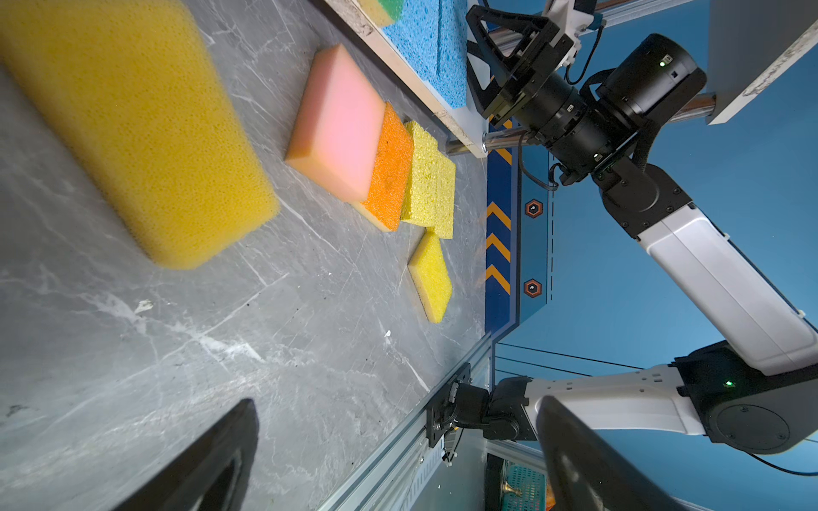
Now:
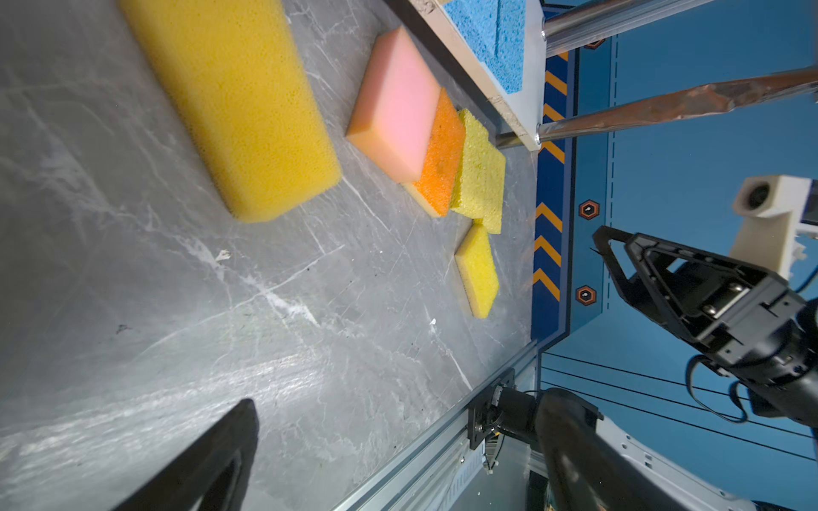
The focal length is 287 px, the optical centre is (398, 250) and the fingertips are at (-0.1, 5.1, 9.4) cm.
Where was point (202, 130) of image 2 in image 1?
[105, 178]
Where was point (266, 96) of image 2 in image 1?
[184, 133]
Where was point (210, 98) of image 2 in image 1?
[112, 143]
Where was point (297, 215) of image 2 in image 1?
[232, 250]
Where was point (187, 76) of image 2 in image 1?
[80, 120]
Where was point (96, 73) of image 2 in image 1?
out of view
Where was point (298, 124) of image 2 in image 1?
[225, 160]
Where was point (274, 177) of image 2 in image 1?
[198, 220]
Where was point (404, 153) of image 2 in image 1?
[348, 175]
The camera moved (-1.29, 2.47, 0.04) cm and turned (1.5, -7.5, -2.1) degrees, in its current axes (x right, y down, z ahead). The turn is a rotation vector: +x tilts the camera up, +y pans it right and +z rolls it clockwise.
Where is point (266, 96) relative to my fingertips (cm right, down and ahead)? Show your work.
In image 1: (184, 133)
Lens distortion: small
Corrected for the turn = (184, 133) rotated by (-1.5, 7.5, 2.1) degrees = (243, 144)
Disparity in y = 144 - 96 = 48 px
Pixels from centre = 144 - 250 = -106 px
Depth = (focal length * move down - pixels from centre * move ahead) / disparity = (287 * 2.47 - (-106) * 0.04) / 48 = (708.89 - (-4.24)) / 48 = 713.13 / 48 = 14.9 cm
Right of the camera ≈ -6.8 cm
Down from the camera ≈ -7.5 cm
Offset = (right, down, depth) - fingertips = (-6.8, -7.5, 14.9) - (-0.1, 5.1, 9.4) = (-6.7, -12.6, 5.5) cm
Between the fingers? no
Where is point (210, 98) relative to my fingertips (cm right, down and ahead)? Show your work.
In image 1: (112, 143)
Lens distortion: small
Corrected for the turn = (112, 143) rotated by (-1.5, 7.5, 2.1) degrees = (184, 154)
Disparity in y = 154 - 98 = 56 px
Pixels from centre = 154 - 250 = -96 px
Depth = (focal length * move down - pixels from centre * move ahead) / disparity = (287 * 2.47 - (-96) * 0.04) / 56 = (708.89 - (-3.84)) / 56 = 712.73 / 56 = 12.7 cm
Right of the camera ≈ -8.3 cm
Down from the camera ≈ -6.3 cm
Offset = (right, down, depth) - fingertips = (-8.3, -6.3, 12.7) - (-0.1, 5.1, 9.4) = (-8.2, -11.4, 3.3) cm
Between the fingers? no
